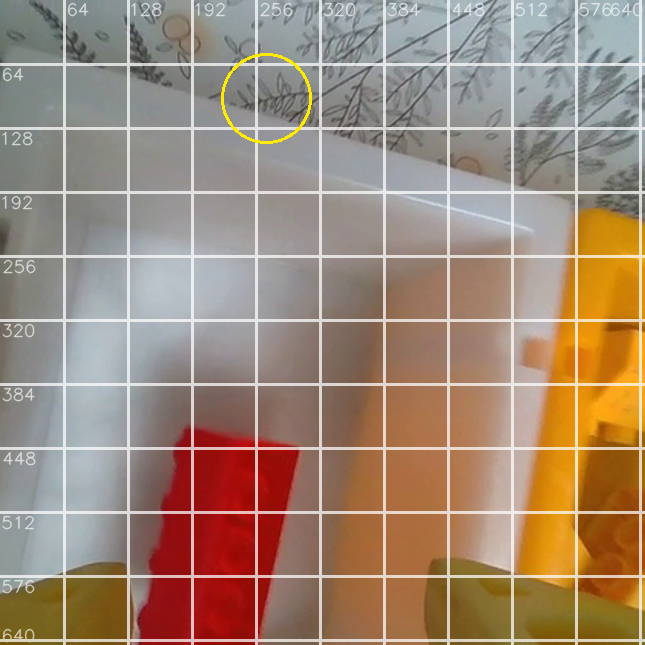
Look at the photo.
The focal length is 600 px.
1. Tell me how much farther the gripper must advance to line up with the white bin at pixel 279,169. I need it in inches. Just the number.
2.2
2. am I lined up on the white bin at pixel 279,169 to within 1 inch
No
